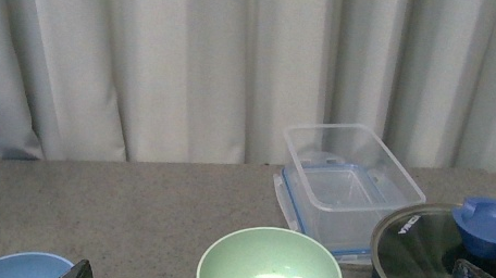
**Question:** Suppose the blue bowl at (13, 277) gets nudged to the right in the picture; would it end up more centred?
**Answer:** Yes

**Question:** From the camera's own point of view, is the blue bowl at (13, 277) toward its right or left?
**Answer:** Left

